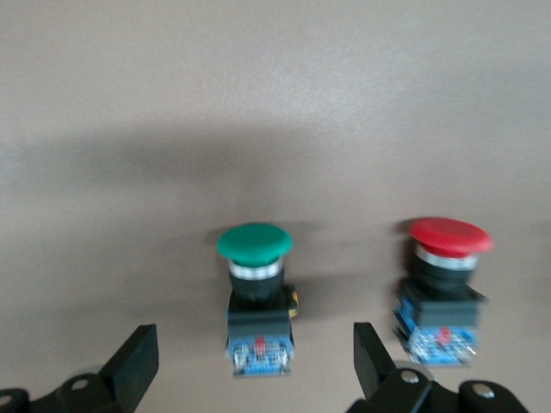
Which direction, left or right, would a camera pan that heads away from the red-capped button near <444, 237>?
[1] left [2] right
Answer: 1
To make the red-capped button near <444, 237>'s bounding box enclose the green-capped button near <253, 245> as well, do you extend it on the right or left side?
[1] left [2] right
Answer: 1
